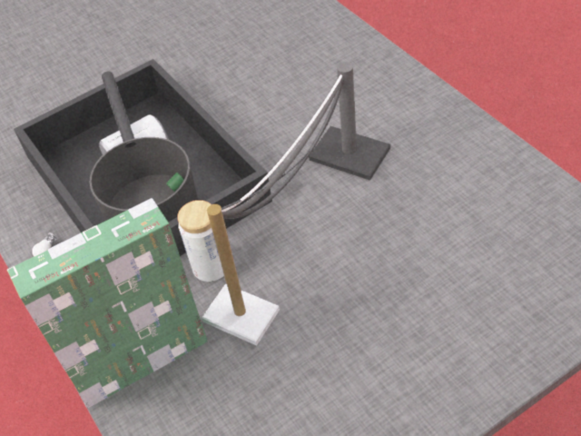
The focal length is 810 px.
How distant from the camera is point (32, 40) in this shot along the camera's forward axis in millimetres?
1785

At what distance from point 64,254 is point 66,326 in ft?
0.338

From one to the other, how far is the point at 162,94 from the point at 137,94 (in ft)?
0.164

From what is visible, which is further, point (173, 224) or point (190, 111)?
point (190, 111)

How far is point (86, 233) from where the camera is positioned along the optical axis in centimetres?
102.1

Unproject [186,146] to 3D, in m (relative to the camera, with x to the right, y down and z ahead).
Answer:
(-0.195, -0.134, 1.515)

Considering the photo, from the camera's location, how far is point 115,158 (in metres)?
1.408

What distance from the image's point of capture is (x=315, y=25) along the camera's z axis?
171.8 cm

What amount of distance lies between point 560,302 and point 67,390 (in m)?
1.214

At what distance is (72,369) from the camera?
43.50 inches

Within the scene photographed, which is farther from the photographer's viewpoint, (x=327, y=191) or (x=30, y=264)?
(x=327, y=191)

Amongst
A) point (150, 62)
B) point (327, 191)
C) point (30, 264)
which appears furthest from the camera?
point (150, 62)

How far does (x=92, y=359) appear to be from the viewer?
1114 mm

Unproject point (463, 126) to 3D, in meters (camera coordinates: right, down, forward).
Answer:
(0.316, -0.167, 1.483)

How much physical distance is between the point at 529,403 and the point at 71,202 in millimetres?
789

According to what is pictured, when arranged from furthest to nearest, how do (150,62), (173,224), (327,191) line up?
(150,62)
(327,191)
(173,224)

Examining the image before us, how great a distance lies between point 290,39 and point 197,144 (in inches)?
13.61

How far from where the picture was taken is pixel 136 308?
1.094 meters

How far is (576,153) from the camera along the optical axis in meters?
2.265

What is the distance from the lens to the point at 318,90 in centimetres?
158.5

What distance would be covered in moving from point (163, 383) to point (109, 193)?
15.43 inches

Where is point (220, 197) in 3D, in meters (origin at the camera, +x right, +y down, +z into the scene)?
(-0.116, -0.034, 1.326)
